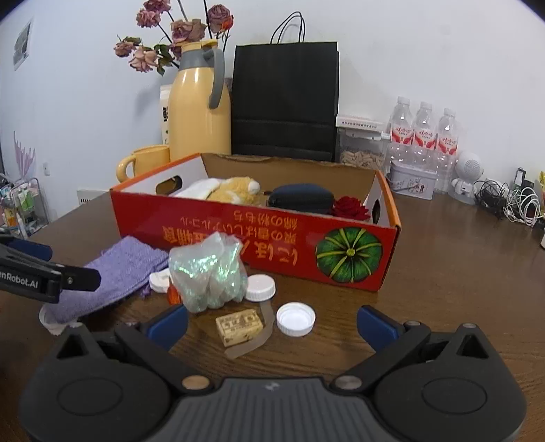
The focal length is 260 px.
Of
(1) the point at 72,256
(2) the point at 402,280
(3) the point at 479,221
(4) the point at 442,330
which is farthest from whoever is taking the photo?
(3) the point at 479,221

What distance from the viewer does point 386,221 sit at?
0.781ft

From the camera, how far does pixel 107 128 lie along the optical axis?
86.1cm

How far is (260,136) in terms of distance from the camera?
598 millimetres

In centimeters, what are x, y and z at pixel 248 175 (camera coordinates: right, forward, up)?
(-4.3, 46.2, 8.2)

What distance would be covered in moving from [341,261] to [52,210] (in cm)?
182.0

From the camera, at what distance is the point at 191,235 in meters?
0.262

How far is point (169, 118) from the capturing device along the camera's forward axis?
49.8 centimetres

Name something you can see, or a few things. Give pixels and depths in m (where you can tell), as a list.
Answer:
- box [238, 234]
- counter [447, 273]: 0.257 m

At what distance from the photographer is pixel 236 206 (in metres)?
0.229

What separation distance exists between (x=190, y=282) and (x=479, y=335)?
0.568 ft

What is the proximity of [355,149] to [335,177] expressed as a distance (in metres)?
0.164

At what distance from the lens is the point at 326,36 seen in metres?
0.543

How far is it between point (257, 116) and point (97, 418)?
62.4 centimetres

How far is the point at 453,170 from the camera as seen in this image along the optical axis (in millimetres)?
538

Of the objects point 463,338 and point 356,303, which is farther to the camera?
point 356,303

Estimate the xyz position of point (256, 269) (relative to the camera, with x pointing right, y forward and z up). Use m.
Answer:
(-0.016, 0.256, -0.049)

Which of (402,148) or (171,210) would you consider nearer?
(171,210)
